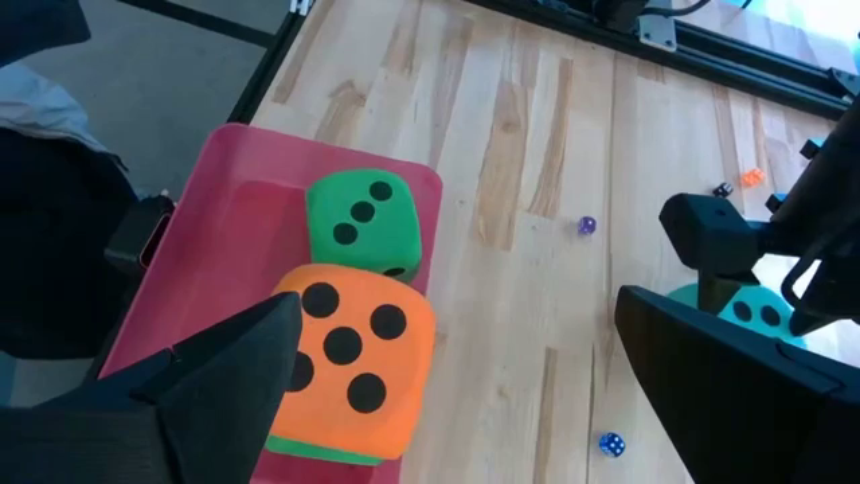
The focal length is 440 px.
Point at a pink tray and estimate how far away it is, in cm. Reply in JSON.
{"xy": [234, 244], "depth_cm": 36.8}
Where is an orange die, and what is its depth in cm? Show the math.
Pixel: (351, 404)
Opposite edges: (329, 446), (364, 272)
Size in pixels = √((364 - 329)² + (446 - 272)²) = 177 px
Physical size ≈ 7.7 cm
Distance = focal length · physical size / size in pixels = 440 · 7.7 / 177 = 19.1 cm
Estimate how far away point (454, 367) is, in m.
0.361
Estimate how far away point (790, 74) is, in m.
0.590
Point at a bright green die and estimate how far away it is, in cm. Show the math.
Pixel: (363, 215)
Opposite edges: (309, 225), (418, 225)
Size in pixels = 418 - 309 = 109 px
Physical size ≈ 7.6 cm
Distance = focal length · physical size / size in pixels = 440 · 7.6 / 109 = 30.7 cm
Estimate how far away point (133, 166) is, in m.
1.216
